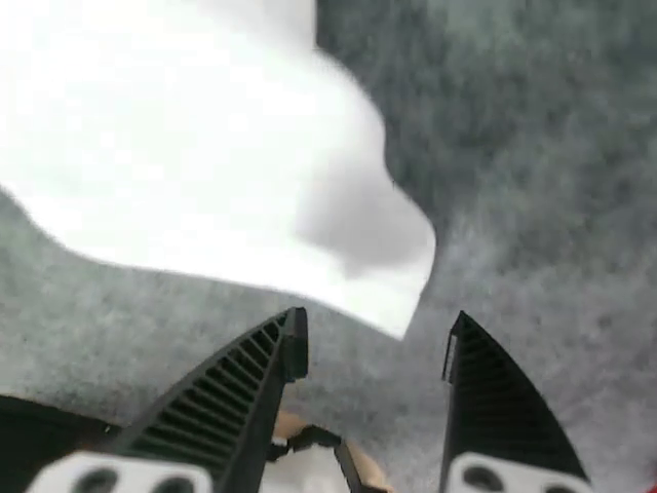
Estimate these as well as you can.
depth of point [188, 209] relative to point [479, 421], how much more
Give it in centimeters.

4.7 cm

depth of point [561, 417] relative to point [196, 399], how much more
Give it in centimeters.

8.5 cm

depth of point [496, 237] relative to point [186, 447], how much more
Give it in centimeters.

4.6 cm

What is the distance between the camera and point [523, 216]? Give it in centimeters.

12.2 cm

